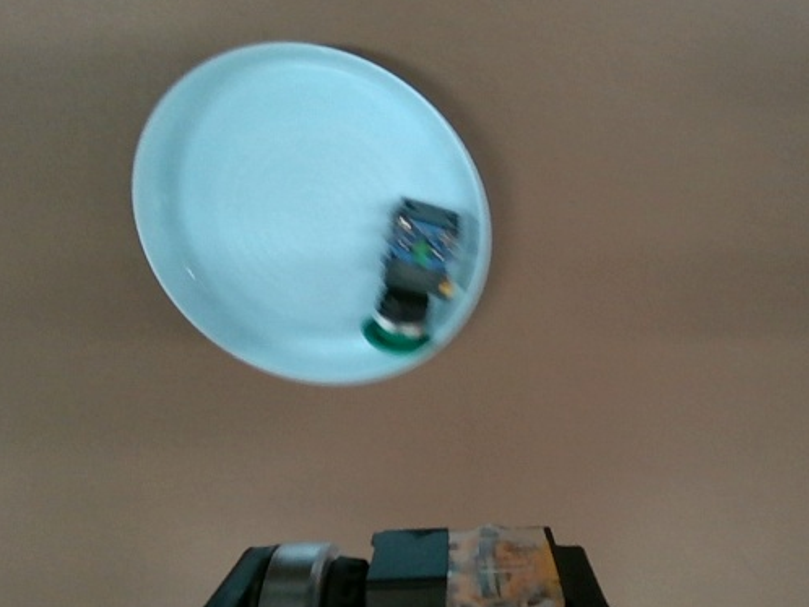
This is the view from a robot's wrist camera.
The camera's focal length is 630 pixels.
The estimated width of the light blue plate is nineteen centimetres.
